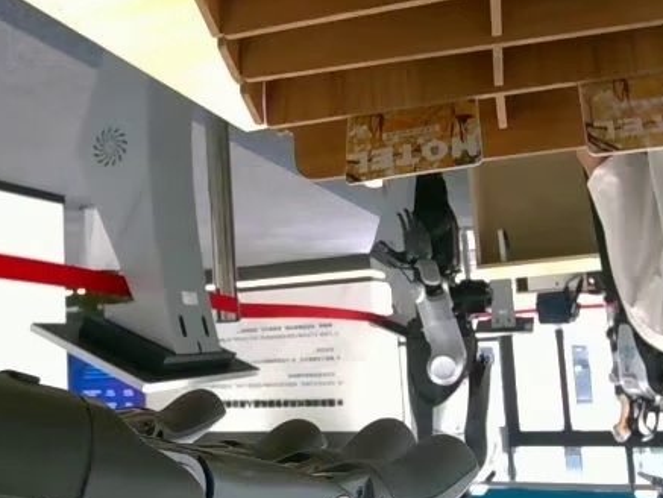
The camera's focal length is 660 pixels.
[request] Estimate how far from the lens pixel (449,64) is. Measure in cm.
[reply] 27.9 centimetres
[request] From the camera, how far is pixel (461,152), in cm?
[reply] 27.0 centimetres
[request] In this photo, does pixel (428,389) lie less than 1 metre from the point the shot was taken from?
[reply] no
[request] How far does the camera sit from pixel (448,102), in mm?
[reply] 281 millimetres
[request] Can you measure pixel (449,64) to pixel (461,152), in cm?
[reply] 3.9 centimetres
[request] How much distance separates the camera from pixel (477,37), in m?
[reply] 0.248 metres
